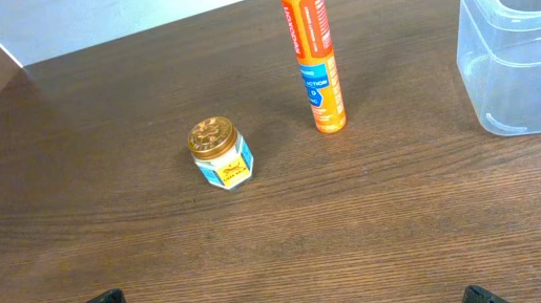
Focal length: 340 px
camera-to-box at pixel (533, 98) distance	23 centimetres
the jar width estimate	4 centimetres
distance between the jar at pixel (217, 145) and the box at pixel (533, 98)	22 centimetres
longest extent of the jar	6 centimetres
